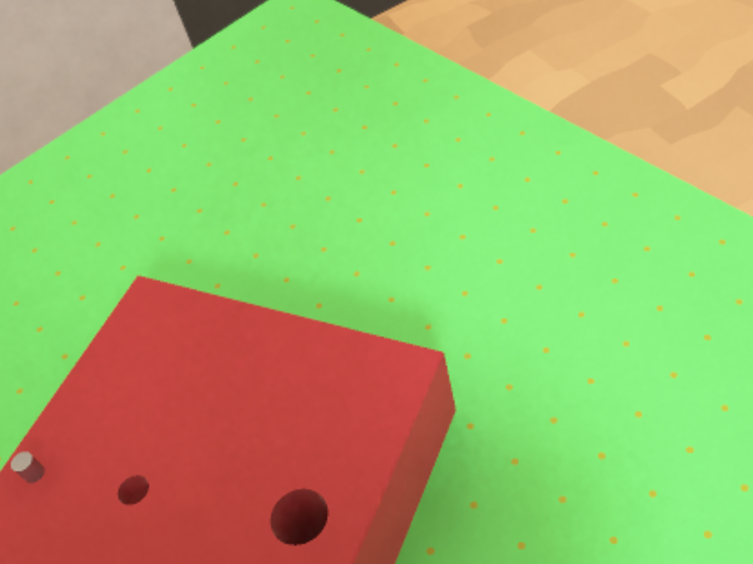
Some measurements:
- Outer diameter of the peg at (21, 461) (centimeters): 0.5
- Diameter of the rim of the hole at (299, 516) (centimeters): 1.3
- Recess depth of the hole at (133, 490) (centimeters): 0.7
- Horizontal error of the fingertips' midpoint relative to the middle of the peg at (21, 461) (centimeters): 10.2
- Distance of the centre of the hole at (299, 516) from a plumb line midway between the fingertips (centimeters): 4.5
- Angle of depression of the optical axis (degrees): 51
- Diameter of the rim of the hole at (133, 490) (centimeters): 0.7
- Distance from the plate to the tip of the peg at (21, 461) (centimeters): 0.6
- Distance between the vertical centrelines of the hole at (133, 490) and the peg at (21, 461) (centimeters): 2.5
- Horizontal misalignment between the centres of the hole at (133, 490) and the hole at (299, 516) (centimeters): 3.9
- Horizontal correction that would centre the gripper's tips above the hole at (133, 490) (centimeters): 7.8
